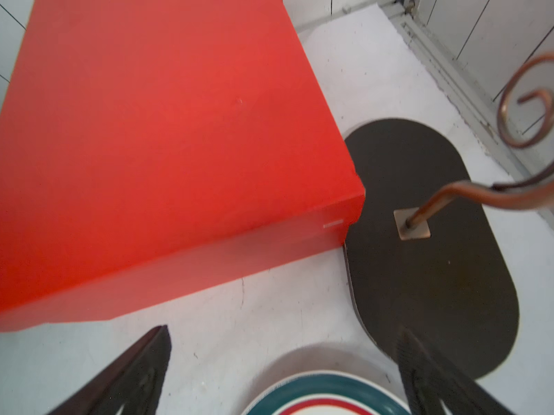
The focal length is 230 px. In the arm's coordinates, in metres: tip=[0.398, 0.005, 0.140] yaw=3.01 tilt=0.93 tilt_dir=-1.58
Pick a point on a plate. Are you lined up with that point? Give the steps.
Plate: pixel (317, 391)
Where the gripper would land if lowered vertically: (306, 334)
Gap right in the picture ≈ 0.008 m
Gap up in the picture ≈ -0.035 m
Picture right, in the arm's axes = (cos(yaw), sin(yaw)) = (cos(3.01), sin(3.01)) = (-0.991, 0.131)
Picture up, in the arm's axes = (-sin(yaw), cos(yaw)) = (-0.131, -0.991)
Move = gap right × picture right + gap up × picture up = 0.008 × (-0.991, 0.131) + (-0.035) × (-0.131, -0.991) = (-0.003, 0.036) m
Goal = tip + move = (0.398, 0.005) + (-0.003, 0.036) = (0.395, 0.041) m
Distance to move = √((-0.003)² + 0.036²) = 0.036 m
Lined up (within 0.02 m)? 0.036 ≥ 0.02, so no
